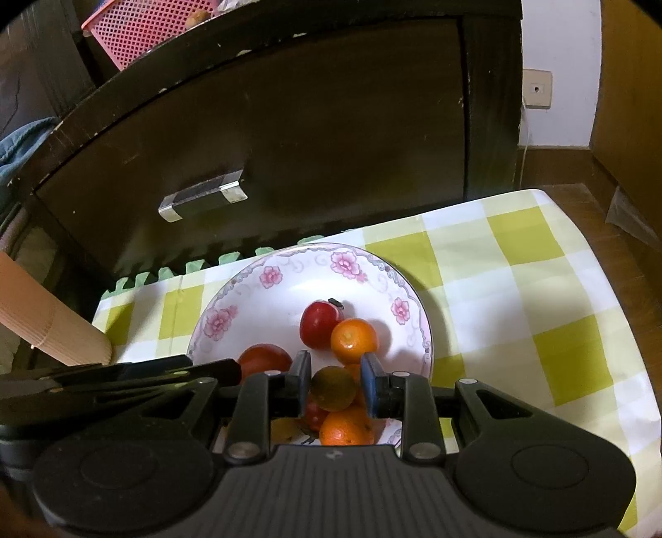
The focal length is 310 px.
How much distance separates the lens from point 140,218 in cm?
27.8

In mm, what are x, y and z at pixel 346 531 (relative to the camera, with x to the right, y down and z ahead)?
(2, 37, 36)

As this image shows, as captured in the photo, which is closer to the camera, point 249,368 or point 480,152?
point 249,368

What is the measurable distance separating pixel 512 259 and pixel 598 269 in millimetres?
82

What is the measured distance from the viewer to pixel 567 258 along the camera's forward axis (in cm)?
20.2

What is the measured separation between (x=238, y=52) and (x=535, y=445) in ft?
0.800

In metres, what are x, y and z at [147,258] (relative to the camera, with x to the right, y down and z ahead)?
(-0.229, -0.036, 0.330)

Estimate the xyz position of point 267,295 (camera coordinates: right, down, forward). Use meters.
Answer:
(-0.057, 0.006, 0.260)

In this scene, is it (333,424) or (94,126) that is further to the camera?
(94,126)

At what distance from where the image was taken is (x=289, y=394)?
96 mm

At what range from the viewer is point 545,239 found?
0.218m

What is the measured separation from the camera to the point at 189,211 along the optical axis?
0.252 m

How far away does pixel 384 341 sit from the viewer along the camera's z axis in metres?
0.216

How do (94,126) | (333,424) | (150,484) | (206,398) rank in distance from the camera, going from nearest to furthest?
(150,484) < (206,398) < (333,424) < (94,126)

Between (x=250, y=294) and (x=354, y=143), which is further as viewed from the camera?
(x=250, y=294)

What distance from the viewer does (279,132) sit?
21.2 centimetres

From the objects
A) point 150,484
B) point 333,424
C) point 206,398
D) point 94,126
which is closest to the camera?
point 150,484

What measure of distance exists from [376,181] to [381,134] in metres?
0.046

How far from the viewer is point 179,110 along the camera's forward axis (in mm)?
188

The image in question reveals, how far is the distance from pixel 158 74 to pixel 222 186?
11.1cm

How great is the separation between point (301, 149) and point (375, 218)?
0.322 ft

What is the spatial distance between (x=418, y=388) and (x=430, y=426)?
0.83 inches

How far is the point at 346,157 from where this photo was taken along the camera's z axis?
0.759 ft
